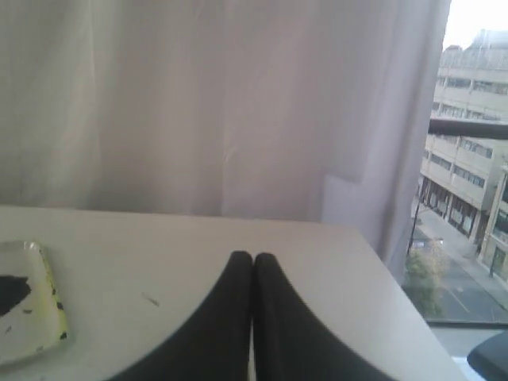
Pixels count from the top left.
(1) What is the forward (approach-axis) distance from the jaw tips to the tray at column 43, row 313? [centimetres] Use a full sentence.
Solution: The fingertips would draw even with the tray at column 43, row 313 after a forward move of 27.7 centimetres.
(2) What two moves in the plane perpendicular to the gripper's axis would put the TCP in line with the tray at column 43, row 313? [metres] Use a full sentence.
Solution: To center the tray at column 43, row 313 on the tool axis, the gripper moves 0.242 metres left and 0.242 metres down.
